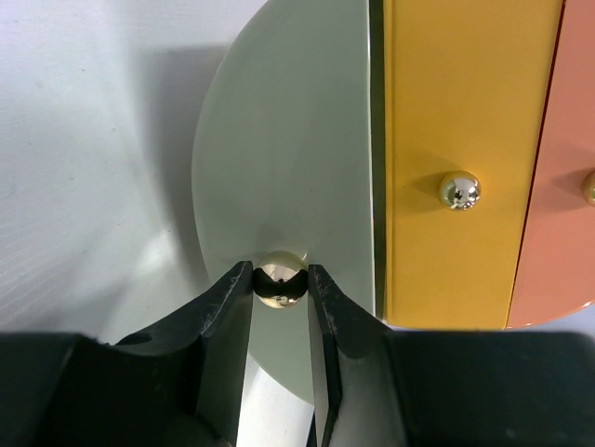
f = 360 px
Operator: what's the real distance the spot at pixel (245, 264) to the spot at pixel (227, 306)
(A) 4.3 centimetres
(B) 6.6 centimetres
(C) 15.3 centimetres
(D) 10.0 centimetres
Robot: A
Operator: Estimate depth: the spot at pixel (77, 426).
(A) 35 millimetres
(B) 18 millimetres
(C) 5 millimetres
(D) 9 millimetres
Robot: A
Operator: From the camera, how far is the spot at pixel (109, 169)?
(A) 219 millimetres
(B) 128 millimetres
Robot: B
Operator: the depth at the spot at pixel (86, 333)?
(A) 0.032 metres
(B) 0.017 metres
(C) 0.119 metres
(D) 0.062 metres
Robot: C
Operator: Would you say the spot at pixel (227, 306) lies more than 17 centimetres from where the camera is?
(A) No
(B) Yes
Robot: A
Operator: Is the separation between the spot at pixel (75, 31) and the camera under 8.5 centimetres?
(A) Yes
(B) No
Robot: B
